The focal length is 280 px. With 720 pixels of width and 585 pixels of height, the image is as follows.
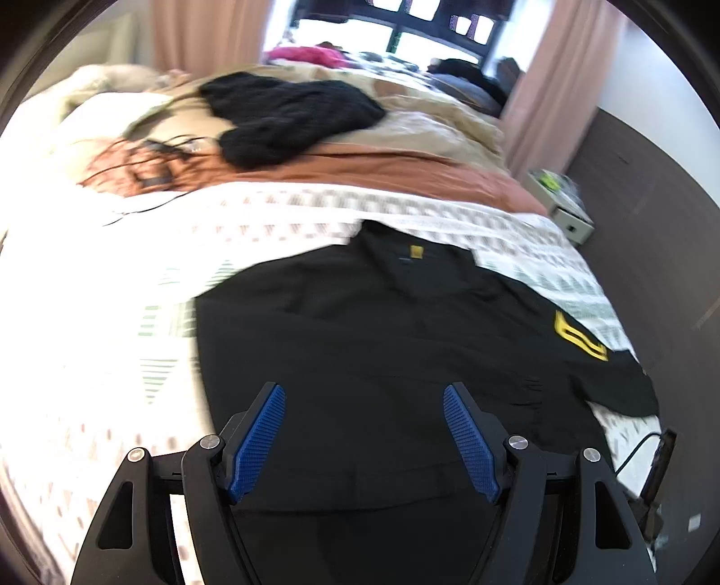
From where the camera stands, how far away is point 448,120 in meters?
0.863

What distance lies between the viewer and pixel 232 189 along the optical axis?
0.468m

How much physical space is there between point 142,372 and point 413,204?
58.3 cm

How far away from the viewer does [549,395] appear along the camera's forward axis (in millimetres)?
334

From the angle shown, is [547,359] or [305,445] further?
[547,359]

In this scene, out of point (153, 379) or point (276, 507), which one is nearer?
point (276, 507)

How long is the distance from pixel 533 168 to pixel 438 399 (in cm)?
159.8

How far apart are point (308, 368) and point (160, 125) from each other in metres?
0.848

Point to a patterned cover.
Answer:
(113, 279)

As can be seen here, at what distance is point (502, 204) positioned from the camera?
2.258 ft

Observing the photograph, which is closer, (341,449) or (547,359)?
(341,449)

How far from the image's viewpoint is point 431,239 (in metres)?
0.528

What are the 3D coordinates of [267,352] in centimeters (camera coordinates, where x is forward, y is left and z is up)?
(29.4, 10.5, -4.3)

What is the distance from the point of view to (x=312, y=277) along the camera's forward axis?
372 millimetres

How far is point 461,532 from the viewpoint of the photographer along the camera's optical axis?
211 millimetres

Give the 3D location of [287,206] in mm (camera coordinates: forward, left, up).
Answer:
(475, 137, 197)

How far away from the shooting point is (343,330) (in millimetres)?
337

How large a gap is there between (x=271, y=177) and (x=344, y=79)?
0.930 metres
